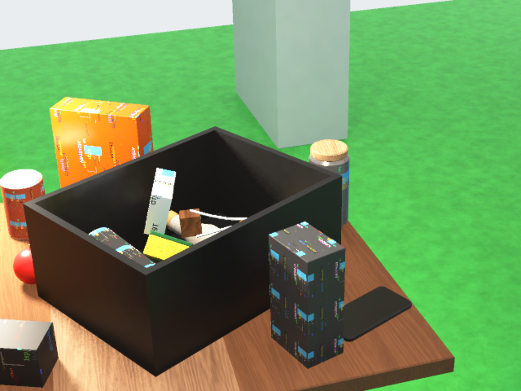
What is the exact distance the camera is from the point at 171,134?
4.40 m

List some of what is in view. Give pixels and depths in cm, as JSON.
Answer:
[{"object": "box", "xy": [160, 201], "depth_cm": 142.1}, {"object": "can", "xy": [18, 194], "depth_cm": 160.2}]

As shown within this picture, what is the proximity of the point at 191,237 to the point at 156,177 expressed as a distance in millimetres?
122

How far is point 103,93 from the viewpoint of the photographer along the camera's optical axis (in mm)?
4908

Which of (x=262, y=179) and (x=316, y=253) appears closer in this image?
(x=316, y=253)

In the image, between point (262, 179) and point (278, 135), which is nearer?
point (262, 179)

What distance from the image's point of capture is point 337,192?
4.823 ft

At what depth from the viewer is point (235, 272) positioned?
135.0cm

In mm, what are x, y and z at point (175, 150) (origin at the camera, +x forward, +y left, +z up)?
(1586, 147, 78)

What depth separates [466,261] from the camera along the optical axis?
331.6 centimetres

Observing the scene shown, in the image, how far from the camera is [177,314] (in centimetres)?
128.6

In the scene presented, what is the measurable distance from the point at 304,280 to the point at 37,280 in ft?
1.56

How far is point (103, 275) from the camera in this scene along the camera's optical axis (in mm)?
1302

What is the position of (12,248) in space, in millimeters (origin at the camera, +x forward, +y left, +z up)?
(1624, 439, -94)

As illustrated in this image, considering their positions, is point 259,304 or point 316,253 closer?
point 316,253

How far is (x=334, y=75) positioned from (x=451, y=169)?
26.39 inches

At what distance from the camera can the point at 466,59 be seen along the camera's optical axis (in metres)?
5.23

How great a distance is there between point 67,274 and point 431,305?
192.0 centimetres
